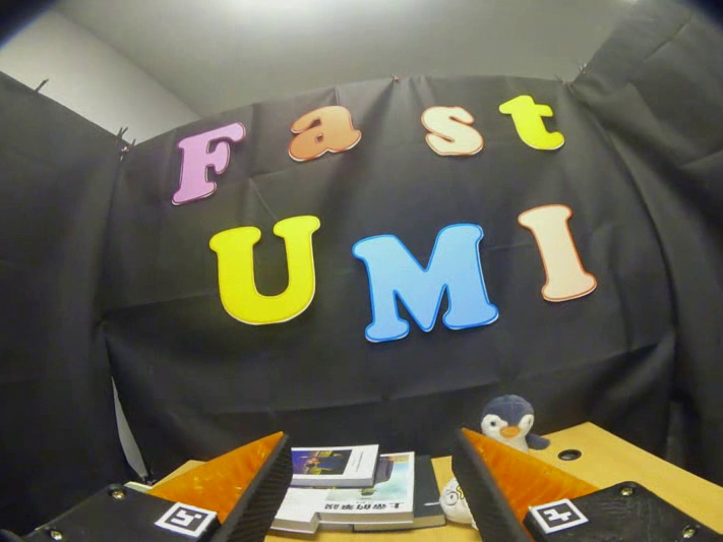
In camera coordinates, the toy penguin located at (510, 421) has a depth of 19.5 inches.
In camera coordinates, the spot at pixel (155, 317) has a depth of 36.4 inches.
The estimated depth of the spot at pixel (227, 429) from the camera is 32.7 inches.
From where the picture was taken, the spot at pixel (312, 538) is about 15.5 inches away.
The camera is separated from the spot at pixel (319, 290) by 35.6 inches.
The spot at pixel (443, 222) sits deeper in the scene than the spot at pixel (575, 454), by 15.1 inches.
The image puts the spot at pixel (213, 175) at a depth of 40.7 inches.
